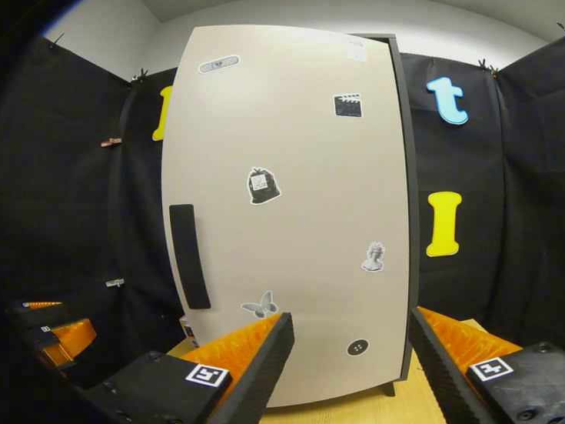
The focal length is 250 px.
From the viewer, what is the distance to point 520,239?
63.9 cm

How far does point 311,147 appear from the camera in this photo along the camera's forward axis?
0.31 m

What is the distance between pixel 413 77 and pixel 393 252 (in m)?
0.95

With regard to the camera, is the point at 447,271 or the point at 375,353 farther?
the point at 447,271

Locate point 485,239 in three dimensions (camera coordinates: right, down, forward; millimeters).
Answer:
(850, 150, 775)

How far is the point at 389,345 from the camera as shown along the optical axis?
13.44 inches

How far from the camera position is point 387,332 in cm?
33.8

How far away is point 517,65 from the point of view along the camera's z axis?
502 mm

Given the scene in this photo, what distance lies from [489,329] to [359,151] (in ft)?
3.92

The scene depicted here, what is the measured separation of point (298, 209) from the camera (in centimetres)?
31.0

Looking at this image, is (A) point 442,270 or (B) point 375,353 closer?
(B) point 375,353

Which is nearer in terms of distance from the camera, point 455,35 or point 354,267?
point 354,267

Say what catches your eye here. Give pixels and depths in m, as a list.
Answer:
- door (295,212): 0.310 m

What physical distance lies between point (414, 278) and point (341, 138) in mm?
271

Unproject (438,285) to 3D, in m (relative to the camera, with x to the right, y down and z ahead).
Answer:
(0.628, 0.366, 0.826)

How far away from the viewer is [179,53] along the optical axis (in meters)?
0.92

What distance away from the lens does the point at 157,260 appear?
0.95 m

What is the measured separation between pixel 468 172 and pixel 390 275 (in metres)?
0.81
